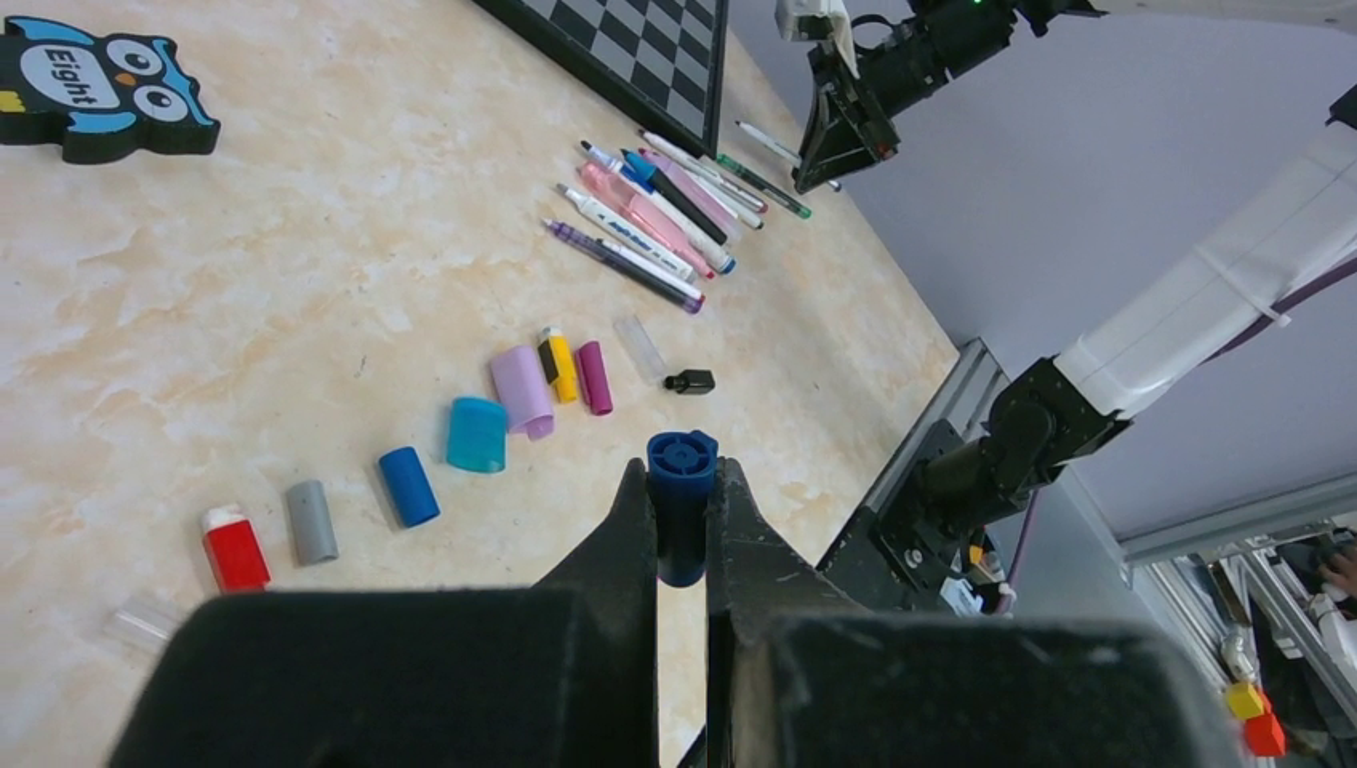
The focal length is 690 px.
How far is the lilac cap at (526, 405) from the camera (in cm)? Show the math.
Physical size ≈ 4.5 cm
Edge pixels: (510, 351), (537, 439)
Size in the image = sqrt((537 - 510)^2 + (439 - 351)^2) = 92 px
Distance = focal length * physical size / size in the image = 690 * 4.5 / 92 = 33.8 cm
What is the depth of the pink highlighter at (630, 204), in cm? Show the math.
Physical size ≈ 10.8 cm
Edge pixels: (580, 167), (706, 261)
Size in the image = sqrt((706 - 580)^2 + (261 - 167)^2) = 157 px
Distance = focal length * physical size / size in the image = 690 * 10.8 / 157 = 47.5 cm
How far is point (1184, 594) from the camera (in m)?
0.857
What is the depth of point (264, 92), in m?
0.335
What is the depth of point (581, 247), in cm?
43.0
